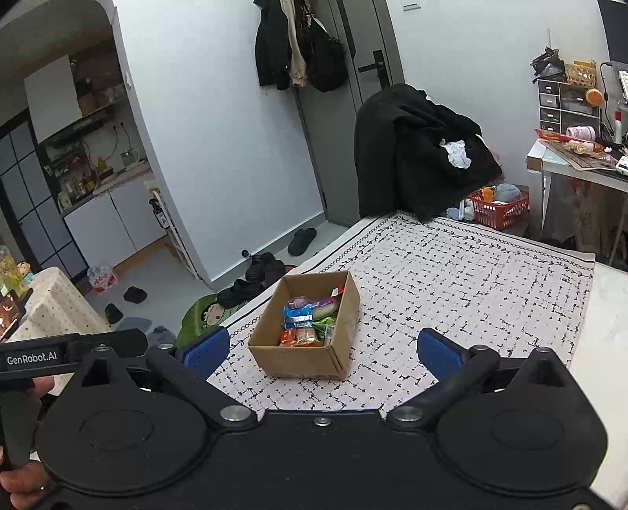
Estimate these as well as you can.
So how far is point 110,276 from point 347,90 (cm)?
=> 227.4 centimetres
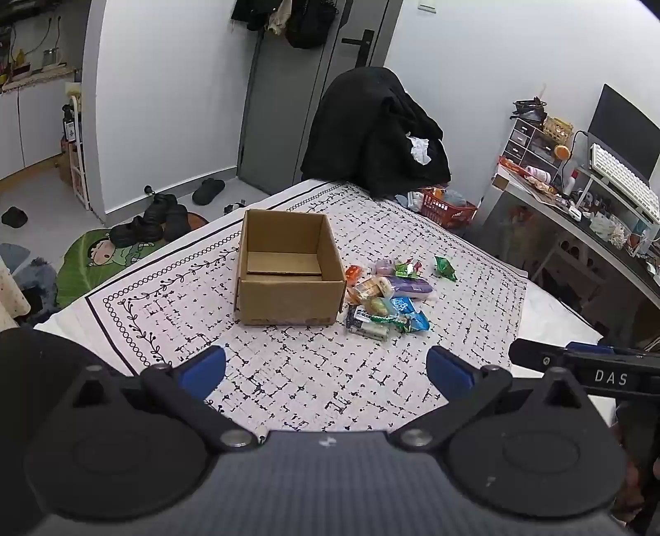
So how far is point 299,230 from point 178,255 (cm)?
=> 23.9 centimetres
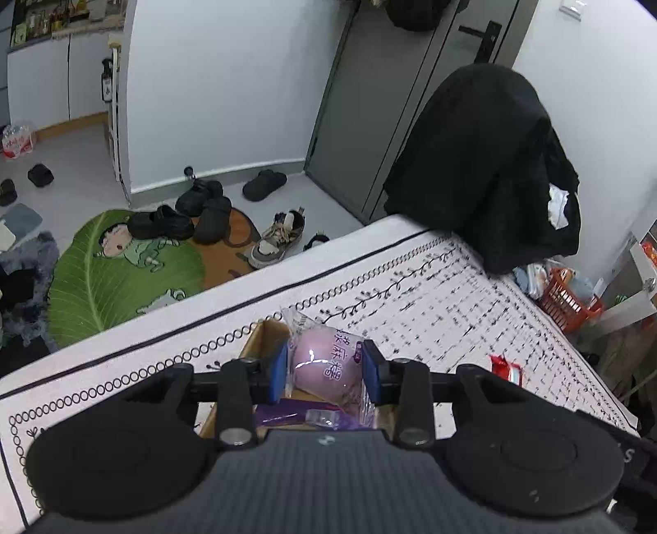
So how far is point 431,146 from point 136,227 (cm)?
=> 94.8 centimetres
